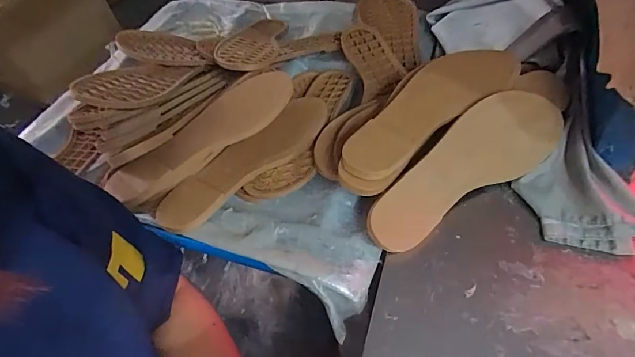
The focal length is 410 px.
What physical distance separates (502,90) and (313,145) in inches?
8.33

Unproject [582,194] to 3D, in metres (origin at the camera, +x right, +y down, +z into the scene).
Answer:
(0.259, 0.016, 0.402)

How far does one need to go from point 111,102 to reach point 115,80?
5.3cm

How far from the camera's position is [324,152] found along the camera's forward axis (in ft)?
1.51

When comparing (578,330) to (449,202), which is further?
(449,202)

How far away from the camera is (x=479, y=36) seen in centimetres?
56.1

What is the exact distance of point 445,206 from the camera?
0.41m

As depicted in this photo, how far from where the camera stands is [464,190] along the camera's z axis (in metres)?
0.41

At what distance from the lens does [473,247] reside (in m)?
0.39

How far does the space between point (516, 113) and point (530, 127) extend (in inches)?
0.84

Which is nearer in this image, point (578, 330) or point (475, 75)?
point (578, 330)

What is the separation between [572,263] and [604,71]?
182 millimetres

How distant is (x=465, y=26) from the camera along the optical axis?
1.902ft

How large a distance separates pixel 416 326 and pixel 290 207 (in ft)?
0.59

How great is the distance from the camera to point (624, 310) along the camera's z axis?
339 mm

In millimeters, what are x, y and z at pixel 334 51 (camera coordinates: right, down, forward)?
(25, -191, 613)

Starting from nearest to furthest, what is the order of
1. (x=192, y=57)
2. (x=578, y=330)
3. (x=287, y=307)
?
1. (x=578, y=330)
2. (x=192, y=57)
3. (x=287, y=307)

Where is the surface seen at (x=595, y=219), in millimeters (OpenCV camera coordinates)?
(261, 39, 385)

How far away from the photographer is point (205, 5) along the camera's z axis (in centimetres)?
77.3

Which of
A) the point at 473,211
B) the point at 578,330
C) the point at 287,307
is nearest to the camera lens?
the point at 578,330

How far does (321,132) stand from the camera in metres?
0.49

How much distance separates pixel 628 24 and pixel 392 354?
34.6cm

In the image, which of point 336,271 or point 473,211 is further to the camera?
point 473,211
